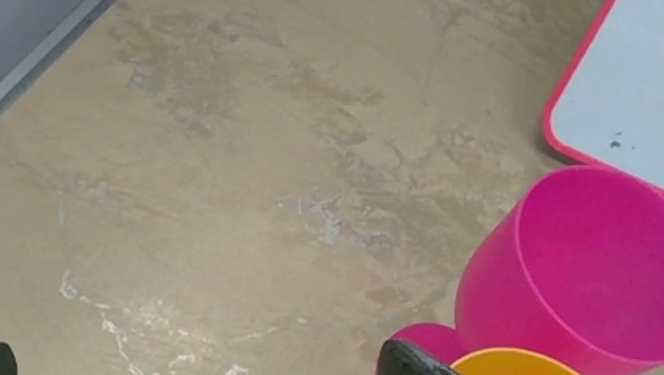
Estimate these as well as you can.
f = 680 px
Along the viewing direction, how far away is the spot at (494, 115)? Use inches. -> 21.2
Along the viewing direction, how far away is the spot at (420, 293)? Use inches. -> 17.2
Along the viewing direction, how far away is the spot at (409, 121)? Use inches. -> 20.1
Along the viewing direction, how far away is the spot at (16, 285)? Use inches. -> 14.4
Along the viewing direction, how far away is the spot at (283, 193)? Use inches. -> 17.7
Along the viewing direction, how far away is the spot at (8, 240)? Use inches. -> 14.9
